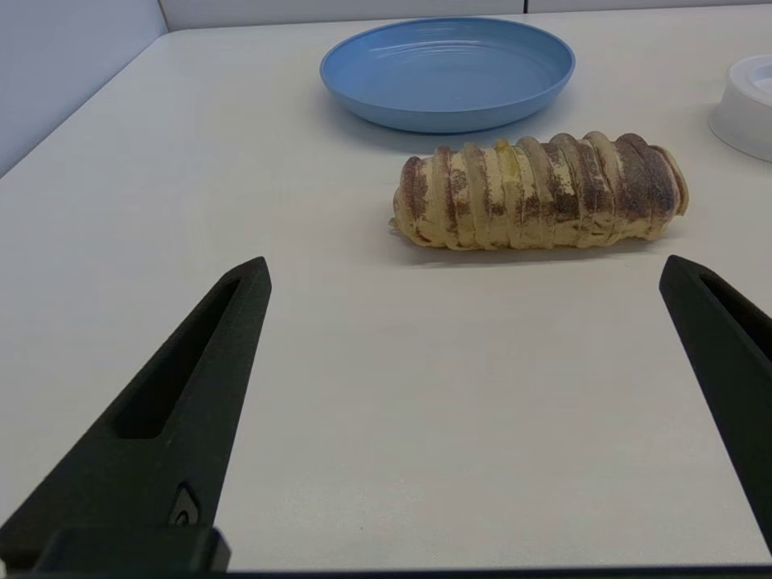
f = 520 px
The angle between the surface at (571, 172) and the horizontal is 16 degrees.
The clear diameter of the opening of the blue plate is 7.3 inches.
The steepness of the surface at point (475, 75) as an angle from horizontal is 3 degrees.
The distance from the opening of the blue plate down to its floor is 0.9 inches.
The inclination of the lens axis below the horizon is 42 degrees.
